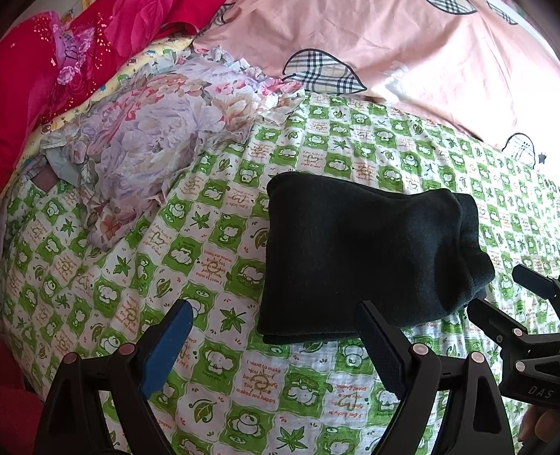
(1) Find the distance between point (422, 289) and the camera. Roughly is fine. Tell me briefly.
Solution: 16 cm, roughly.
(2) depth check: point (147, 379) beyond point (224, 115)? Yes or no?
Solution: No
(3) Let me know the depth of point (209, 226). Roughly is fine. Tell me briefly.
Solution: Maybe 27 cm.
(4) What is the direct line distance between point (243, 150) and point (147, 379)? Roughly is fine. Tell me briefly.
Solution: About 33 cm, straight-line.
